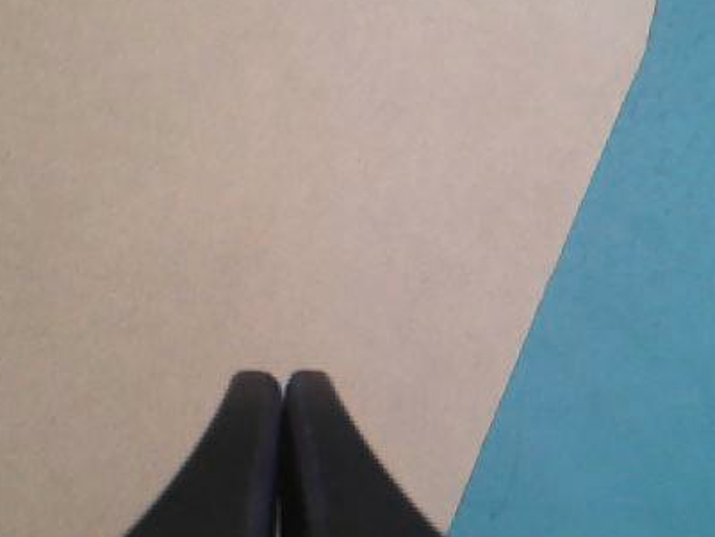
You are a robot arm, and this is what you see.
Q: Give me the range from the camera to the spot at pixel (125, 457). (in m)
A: Approximately 0.327 metres.
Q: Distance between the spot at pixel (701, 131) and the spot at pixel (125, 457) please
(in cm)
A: Approximately 25.6 centimetres.
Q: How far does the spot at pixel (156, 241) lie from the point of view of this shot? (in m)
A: Approximately 0.336 metres.
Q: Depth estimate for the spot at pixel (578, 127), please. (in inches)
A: Approximately 14.1 inches.
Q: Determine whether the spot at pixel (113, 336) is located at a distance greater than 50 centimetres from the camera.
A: No.
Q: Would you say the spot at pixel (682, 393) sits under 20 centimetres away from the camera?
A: No.
